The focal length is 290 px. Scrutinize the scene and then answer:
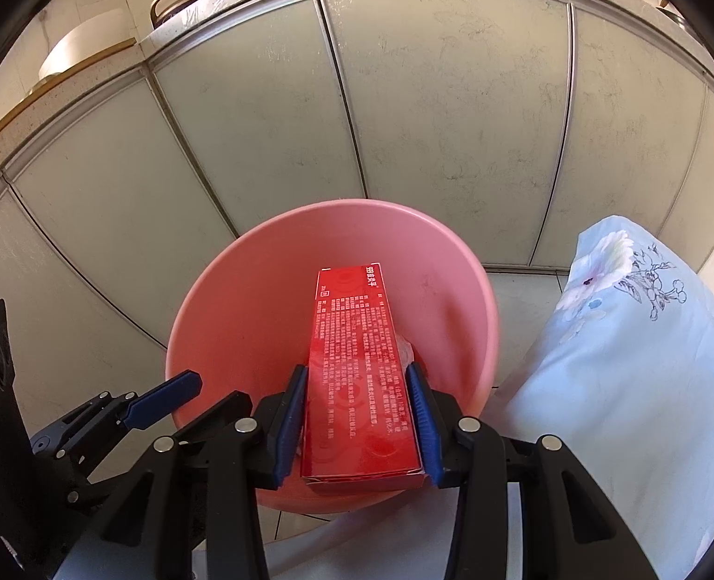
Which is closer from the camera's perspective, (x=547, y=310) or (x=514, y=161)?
(x=514, y=161)

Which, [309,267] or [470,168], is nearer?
[309,267]

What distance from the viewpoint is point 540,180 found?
1.493 ft

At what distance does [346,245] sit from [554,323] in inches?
7.33

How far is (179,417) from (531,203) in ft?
2.160

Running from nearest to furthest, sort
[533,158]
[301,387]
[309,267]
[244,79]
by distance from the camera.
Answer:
[301,387] < [309,267] < [244,79] < [533,158]

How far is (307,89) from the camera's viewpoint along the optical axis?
0.402 m

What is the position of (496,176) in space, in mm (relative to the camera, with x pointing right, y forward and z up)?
(271, 481, 222)

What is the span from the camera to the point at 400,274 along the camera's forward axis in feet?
0.849

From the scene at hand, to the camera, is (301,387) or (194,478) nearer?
(194,478)

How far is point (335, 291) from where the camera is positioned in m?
0.164

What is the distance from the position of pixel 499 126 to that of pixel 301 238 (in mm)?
410

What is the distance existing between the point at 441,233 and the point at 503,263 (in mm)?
575

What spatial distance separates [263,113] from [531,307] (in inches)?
29.48

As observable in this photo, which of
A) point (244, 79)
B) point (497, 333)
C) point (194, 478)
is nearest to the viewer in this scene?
point (194, 478)

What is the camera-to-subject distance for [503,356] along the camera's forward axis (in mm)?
583

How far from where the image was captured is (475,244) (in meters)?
0.639

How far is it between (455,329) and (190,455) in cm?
18.7

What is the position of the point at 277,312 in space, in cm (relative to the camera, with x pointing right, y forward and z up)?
(-8.0, 28.1, -2.2)

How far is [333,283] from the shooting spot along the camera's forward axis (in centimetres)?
17.2

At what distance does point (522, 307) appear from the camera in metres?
0.638

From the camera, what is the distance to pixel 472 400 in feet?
0.392

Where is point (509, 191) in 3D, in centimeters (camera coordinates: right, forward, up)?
(31.0, 49.9, 20.1)
